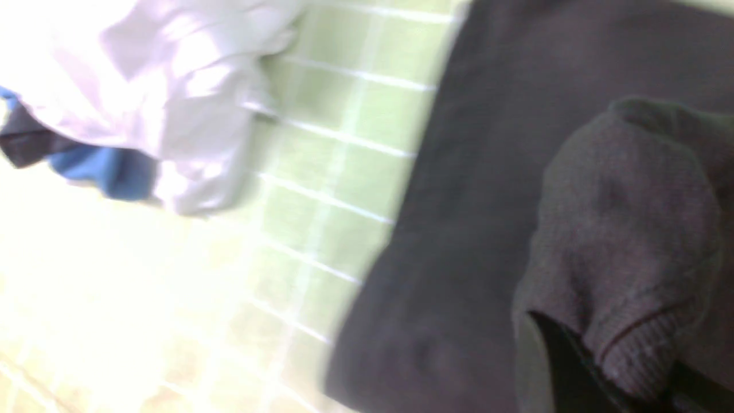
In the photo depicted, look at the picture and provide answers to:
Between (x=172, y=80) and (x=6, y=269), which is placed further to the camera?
(x=6, y=269)

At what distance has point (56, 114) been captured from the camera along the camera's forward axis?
337 mm

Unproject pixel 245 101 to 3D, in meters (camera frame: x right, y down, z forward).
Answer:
(-0.084, -0.073, 0.332)

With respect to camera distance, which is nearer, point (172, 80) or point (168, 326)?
point (172, 80)

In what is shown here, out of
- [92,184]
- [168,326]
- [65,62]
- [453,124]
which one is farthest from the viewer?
[92,184]

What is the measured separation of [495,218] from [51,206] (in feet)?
1.235

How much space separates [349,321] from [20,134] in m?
0.264

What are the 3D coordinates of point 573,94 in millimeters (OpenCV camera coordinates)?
(89, -55, 237)

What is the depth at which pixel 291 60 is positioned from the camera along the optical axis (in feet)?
1.092

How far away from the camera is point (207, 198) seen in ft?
1.160

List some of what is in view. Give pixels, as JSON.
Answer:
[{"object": "ribbed sleeve cuff", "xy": [636, 344]}]

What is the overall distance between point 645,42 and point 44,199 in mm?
457

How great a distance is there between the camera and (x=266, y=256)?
0.327m

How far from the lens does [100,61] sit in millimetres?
307

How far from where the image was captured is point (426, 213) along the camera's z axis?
27.9 centimetres

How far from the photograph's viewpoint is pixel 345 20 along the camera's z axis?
317 millimetres

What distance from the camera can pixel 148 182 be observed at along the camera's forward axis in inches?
15.14

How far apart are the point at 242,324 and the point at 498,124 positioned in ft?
0.655
